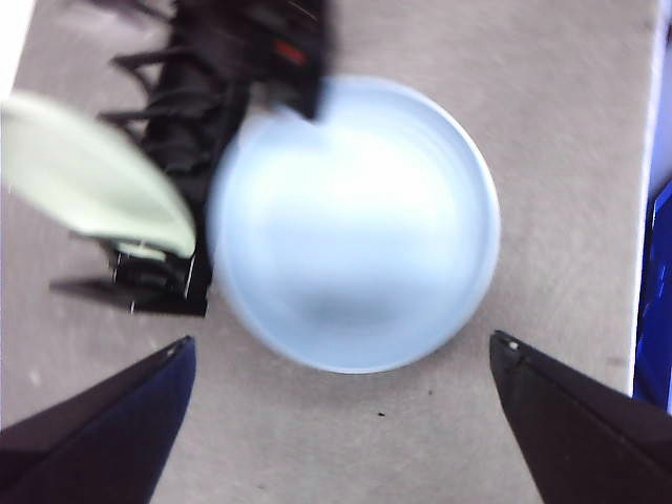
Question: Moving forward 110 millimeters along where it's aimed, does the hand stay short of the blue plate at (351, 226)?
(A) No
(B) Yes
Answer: B

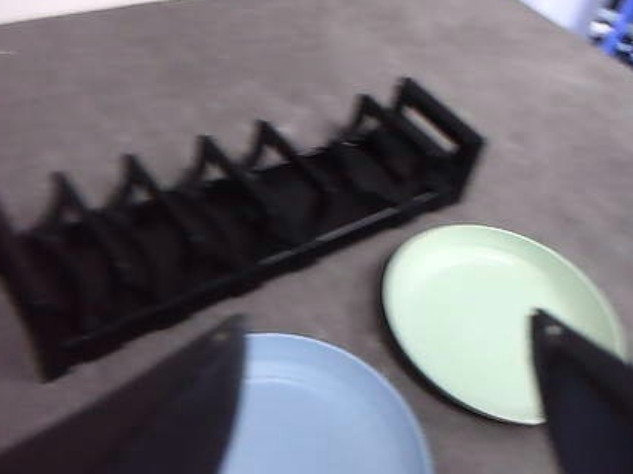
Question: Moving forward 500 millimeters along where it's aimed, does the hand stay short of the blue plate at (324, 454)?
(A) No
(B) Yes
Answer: A

